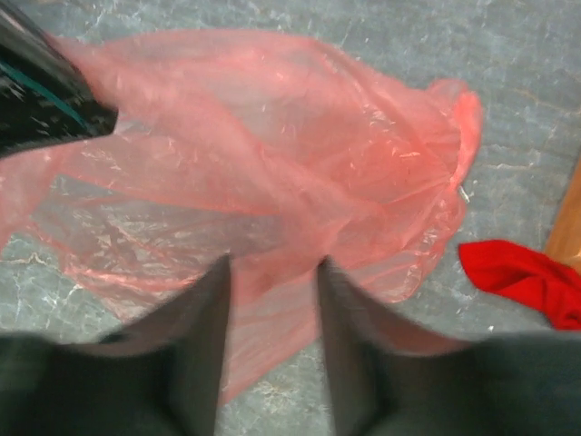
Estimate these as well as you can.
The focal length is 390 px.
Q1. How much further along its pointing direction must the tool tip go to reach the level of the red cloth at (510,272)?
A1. 106mm.

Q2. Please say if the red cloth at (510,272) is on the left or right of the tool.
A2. Right.

